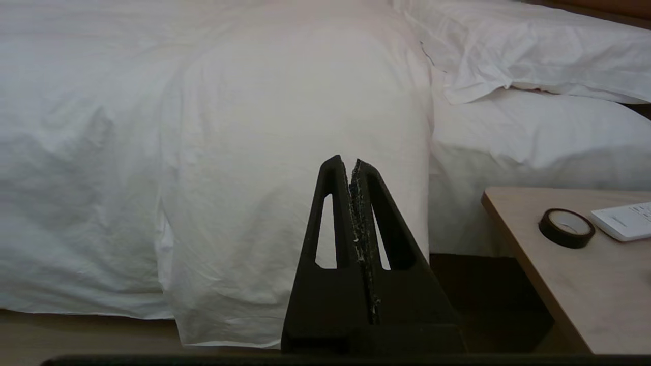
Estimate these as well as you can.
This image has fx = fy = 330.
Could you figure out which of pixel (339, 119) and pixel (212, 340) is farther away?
pixel (212, 340)
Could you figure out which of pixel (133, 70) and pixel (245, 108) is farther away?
pixel (133, 70)
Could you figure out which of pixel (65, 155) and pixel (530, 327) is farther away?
pixel (530, 327)
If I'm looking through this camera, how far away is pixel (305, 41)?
52.0cm
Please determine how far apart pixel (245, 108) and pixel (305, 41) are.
16.0cm
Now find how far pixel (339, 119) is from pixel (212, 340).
41.4cm
